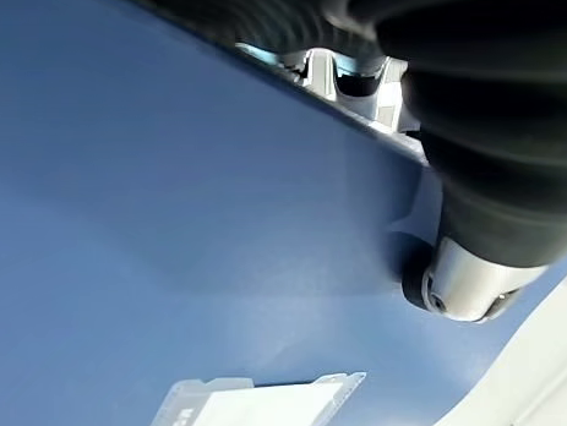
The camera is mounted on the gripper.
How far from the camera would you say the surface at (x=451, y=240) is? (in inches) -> 3.4 inches
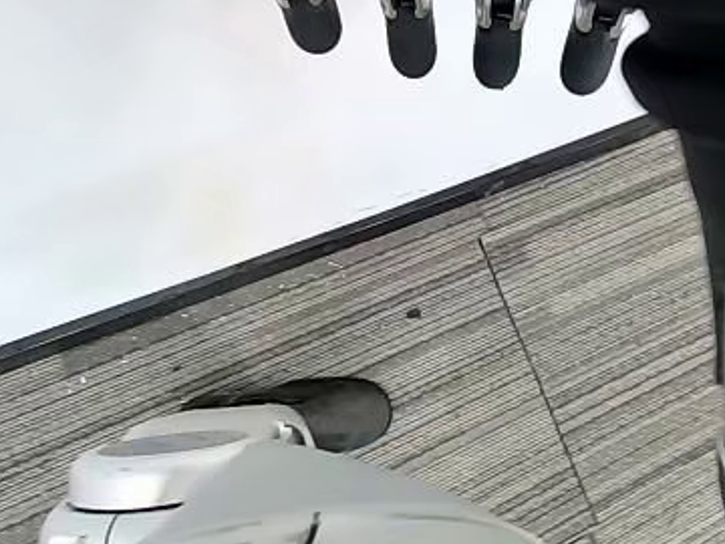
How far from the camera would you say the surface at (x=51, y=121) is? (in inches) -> 14.9 inches
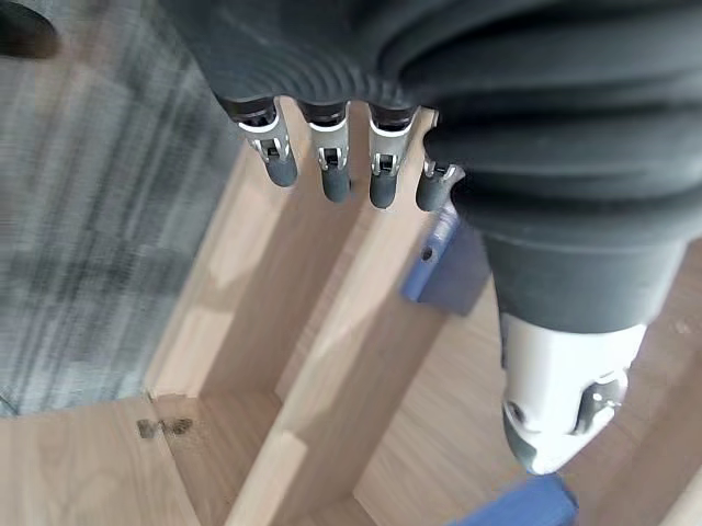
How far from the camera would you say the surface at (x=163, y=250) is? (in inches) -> 28.9 inches
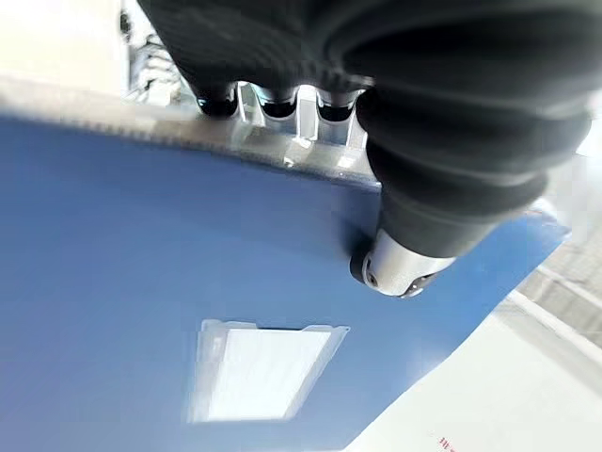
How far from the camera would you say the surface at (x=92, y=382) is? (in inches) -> 5.0 inches
